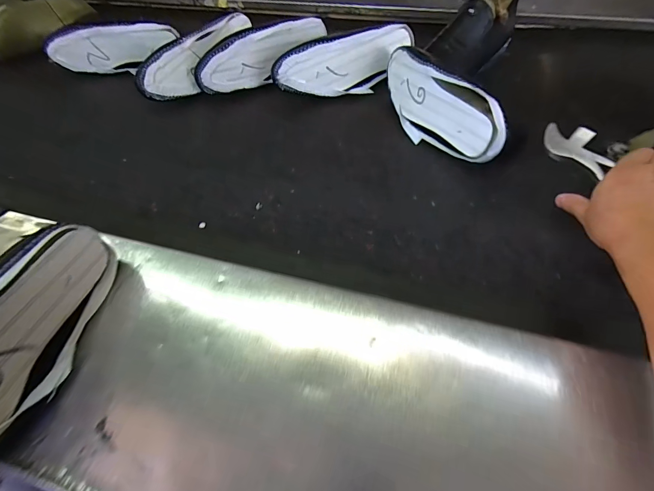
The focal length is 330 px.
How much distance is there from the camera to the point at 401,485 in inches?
9.63

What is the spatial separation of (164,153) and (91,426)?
1.428 feet

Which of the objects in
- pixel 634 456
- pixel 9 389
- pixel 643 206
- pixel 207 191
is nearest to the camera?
pixel 634 456

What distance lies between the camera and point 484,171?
1.554 feet

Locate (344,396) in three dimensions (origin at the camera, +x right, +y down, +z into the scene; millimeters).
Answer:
(15, 128, 281)

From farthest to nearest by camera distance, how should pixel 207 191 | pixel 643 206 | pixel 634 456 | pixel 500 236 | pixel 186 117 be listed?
pixel 186 117 > pixel 207 191 > pixel 500 236 > pixel 643 206 > pixel 634 456

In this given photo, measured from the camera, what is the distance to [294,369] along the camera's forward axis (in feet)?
0.970

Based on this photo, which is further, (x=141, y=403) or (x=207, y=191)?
(x=207, y=191)

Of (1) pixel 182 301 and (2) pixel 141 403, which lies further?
(1) pixel 182 301

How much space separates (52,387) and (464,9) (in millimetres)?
779

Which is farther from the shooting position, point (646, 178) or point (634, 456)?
point (646, 178)

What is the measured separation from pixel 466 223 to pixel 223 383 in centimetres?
33.6

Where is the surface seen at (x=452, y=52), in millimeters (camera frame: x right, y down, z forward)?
(221, -340, 581)

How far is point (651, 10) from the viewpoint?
658 millimetres

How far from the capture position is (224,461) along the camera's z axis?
0.858ft

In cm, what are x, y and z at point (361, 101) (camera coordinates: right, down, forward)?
(6.0, -25.4, 58.5)

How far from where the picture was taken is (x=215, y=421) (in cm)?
27.8

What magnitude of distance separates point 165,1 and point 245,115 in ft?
1.669

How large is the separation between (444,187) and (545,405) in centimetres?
29.0

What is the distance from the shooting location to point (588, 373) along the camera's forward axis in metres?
0.276

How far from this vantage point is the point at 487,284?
37.2 cm

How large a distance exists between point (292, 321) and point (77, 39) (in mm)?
722

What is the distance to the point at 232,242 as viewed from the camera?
41.7cm
